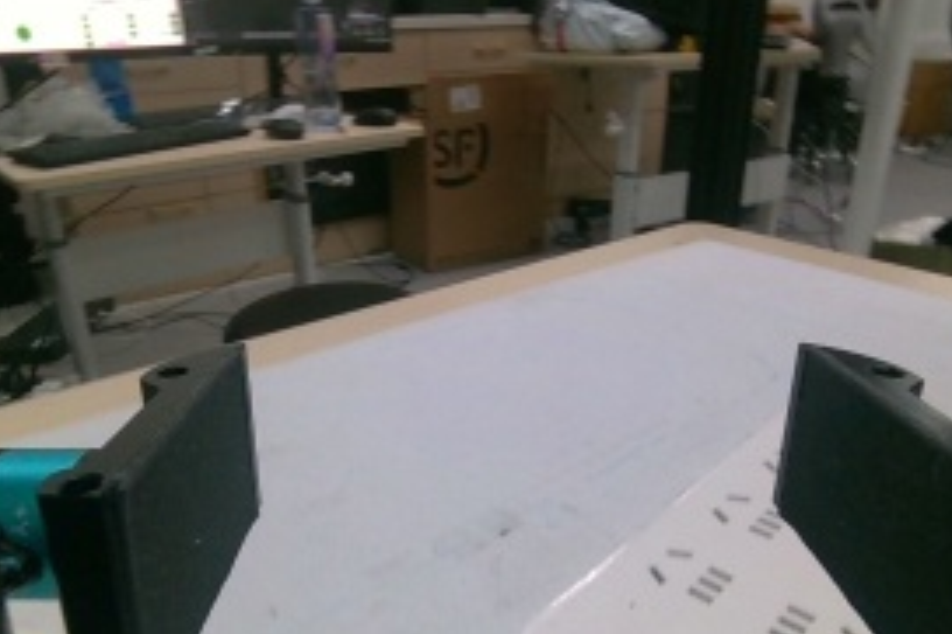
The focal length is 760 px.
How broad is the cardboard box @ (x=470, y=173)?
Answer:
Approximately 56.4 cm
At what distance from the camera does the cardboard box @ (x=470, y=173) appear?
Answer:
Approximately 273.2 cm
